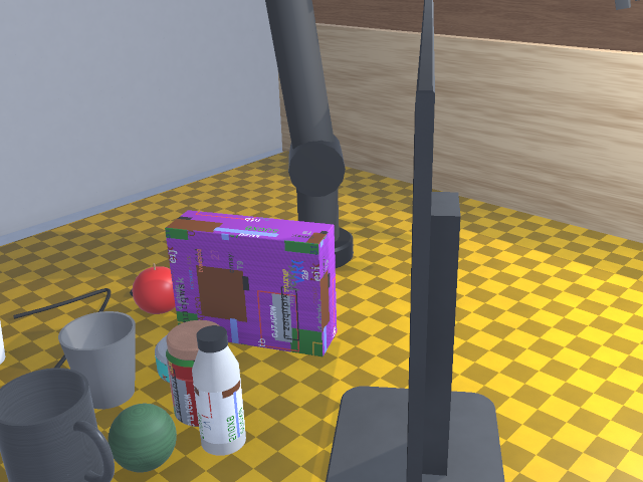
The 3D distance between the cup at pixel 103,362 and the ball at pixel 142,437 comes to 128mm.
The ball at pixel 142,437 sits 678mm from the camera.
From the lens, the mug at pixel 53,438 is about 634mm away.
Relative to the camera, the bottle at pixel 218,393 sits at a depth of 698mm.
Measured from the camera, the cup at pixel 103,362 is 772mm away.
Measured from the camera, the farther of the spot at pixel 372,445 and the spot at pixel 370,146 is the spot at pixel 370,146.
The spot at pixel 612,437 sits 736mm from the camera.
